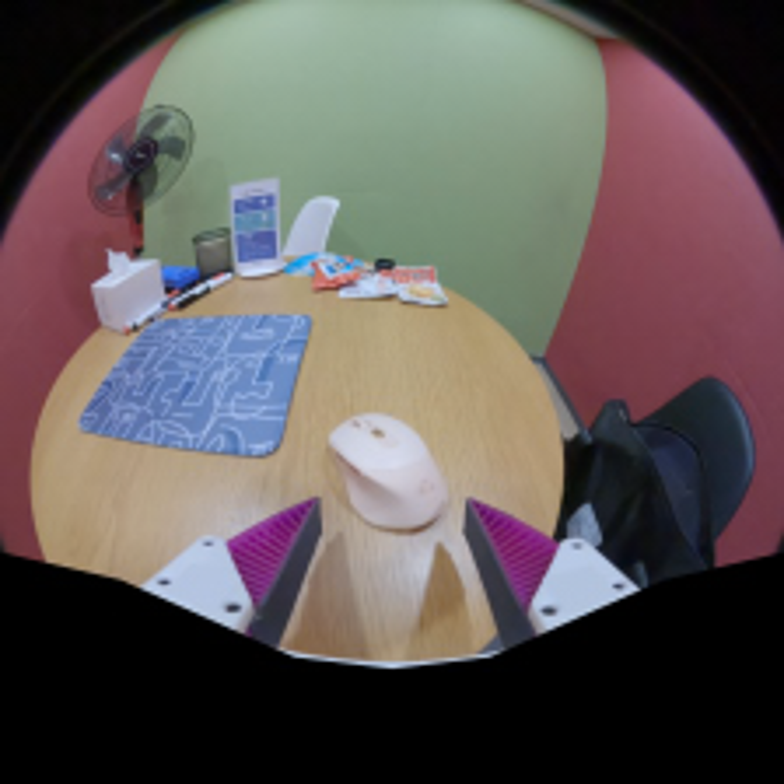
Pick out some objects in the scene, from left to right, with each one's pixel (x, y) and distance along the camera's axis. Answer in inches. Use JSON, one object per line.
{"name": "blue box", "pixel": [176, 278], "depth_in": 17.7}
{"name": "blue patterned mouse pad", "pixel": [225, 386], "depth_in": 11.8}
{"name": "white sign stand", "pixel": [253, 204], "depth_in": 17.9}
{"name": "white chair", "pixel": [309, 232], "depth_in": 35.8}
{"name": "snack packet", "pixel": [341, 271], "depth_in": 20.2}
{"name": "snack packet", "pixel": [372, 285], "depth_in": 20.6}
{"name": "pink computer mouse", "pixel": [393, 481], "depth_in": 8.0}
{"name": "snack packet", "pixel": [404, 274], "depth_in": 22.5}
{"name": "snack packet", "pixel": [407, 292], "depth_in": 20.5}

